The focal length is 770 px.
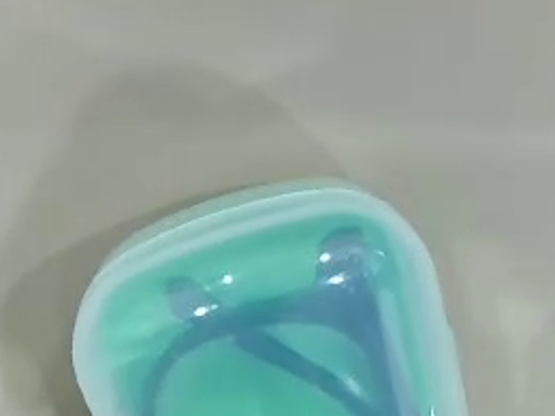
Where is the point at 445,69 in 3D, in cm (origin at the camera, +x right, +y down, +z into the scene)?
(3.0, -2.6, 13.7)

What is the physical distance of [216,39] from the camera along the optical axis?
0.430ft

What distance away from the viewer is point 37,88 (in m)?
0.129

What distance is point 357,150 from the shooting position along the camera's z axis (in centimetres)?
13.9

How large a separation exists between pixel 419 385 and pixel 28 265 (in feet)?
0.249

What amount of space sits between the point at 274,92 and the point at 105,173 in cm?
3.3

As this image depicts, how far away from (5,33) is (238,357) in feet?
0.230

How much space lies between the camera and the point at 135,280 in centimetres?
13.0

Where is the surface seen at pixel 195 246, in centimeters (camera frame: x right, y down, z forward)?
(-1.4, 0.6, 13.1)

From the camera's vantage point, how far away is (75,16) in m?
0.127

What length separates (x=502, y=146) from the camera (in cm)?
14.3

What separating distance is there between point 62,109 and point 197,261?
36 millimetres

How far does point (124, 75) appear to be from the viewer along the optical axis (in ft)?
0.428

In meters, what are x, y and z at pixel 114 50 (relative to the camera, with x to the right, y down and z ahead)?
(-0.028, -0.028, 0.129)

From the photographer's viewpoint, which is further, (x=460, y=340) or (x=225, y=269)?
(x=460, y=340)

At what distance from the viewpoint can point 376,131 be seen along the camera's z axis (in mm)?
139

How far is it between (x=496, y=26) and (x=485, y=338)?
0.206 feet

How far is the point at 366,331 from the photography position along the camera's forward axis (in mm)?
136

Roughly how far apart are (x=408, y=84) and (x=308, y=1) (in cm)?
2.4
